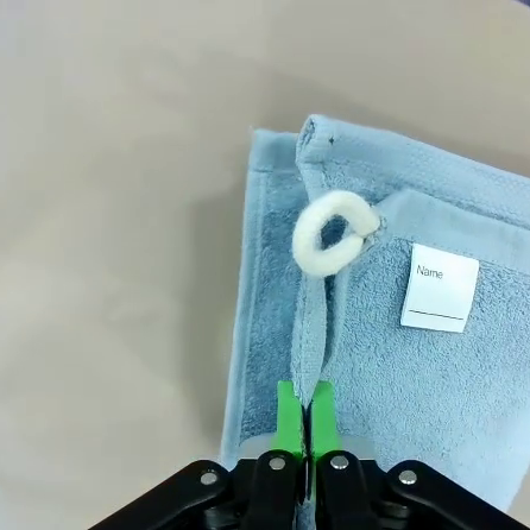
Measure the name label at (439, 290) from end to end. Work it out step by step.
Physical span ≈ 3.1 cm
Endpoints: (434, 329), (446, 251)
Span in pixels = √((446 − 434)² + (329 − 251)²) = 79 px
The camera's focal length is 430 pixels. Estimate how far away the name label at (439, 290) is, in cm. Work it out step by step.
Distance = focal length × physical span / span in pixels = 430 × 3.1 / 79 = 16.9 cm
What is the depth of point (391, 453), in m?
0.180
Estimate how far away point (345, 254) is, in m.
0.140
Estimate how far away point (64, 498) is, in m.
0.222
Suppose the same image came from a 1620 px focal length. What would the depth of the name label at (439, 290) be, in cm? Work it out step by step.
Distance = focal length × physical span / span in pixels = 1620 × 3.1 / 79 = 63.6 cm
